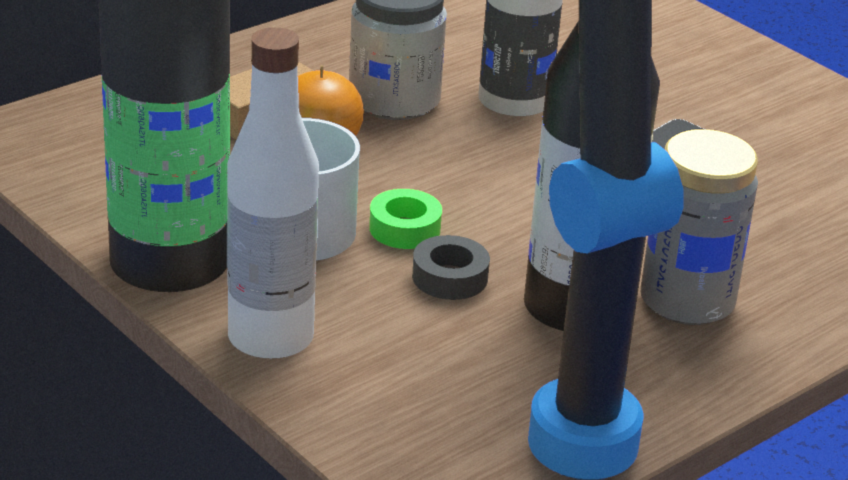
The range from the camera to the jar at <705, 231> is 4 feet.
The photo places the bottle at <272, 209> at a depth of 4 feet.
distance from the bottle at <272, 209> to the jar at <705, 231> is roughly 1 foot
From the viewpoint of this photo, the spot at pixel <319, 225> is 5 feet away.
